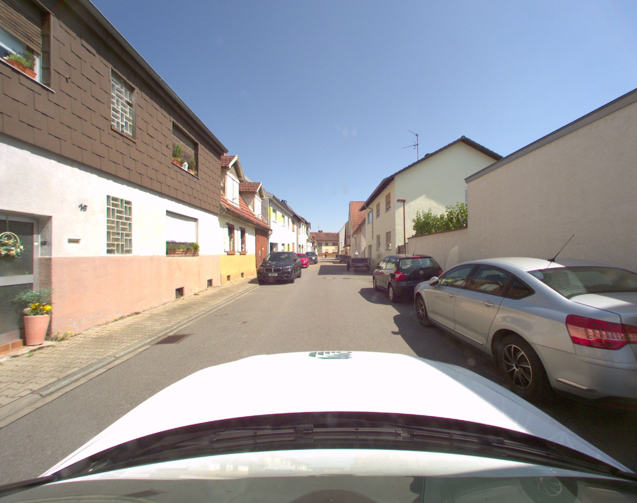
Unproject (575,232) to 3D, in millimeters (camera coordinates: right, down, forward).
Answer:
(4899, -356, 4880)

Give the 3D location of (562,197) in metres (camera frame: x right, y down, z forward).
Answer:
(4.89, -1.07, 5.12)

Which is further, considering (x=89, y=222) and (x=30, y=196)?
(x=89, y=222)

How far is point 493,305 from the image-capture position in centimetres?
316

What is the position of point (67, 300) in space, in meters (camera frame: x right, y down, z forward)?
(-4.44, 0.86, 4.83)

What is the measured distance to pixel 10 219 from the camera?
13.6 feet

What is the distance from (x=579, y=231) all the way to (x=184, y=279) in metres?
10.2

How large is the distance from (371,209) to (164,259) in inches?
837

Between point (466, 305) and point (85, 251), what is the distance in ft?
22.3

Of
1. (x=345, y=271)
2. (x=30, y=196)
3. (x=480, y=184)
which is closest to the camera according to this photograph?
(x=30, y=196)

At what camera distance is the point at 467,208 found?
8607 millimetres

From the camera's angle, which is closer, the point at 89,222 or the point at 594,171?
the point at 594,171

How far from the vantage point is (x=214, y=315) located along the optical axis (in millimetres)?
6752

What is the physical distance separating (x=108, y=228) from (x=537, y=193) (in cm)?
942

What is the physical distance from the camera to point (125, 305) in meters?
6.18

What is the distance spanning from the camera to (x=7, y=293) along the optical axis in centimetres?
420

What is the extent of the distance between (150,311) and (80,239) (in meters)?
2.50

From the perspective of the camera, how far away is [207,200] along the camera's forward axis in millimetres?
10463

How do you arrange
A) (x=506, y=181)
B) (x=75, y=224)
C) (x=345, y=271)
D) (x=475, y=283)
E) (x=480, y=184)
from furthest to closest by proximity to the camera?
(x=345, y=271)
(x=480, y=184)
(x=506, y=181)
(x=75, y=224)
(x=475, y=283)

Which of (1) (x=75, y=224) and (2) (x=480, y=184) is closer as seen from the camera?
(1) (x=75, y=224)

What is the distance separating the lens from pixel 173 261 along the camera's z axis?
8179 mm

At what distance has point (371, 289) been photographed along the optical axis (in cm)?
1081

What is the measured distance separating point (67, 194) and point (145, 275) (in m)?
2.65
